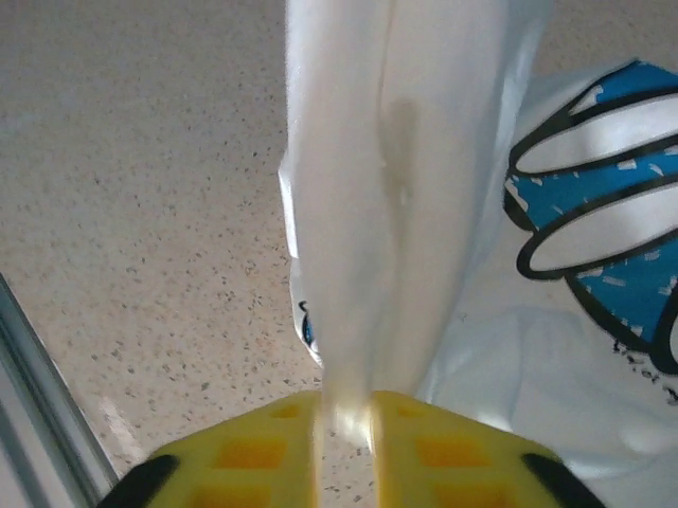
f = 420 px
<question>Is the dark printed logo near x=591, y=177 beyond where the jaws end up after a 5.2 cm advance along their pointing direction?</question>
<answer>Yes</answer>
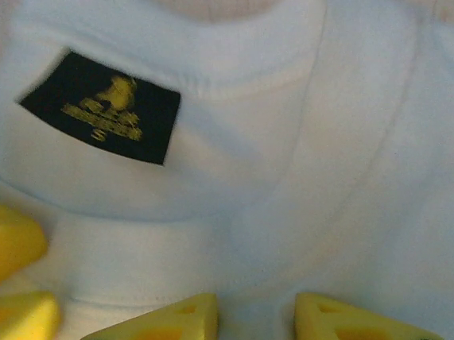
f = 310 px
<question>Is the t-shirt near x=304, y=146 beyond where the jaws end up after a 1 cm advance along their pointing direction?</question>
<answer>Yes</answer>
